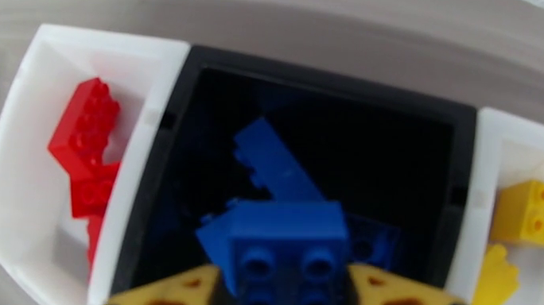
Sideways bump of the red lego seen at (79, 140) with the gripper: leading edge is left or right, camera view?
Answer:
left
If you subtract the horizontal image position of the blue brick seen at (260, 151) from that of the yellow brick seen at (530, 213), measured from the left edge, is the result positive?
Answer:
yes
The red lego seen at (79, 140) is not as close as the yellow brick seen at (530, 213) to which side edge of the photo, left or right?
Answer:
right
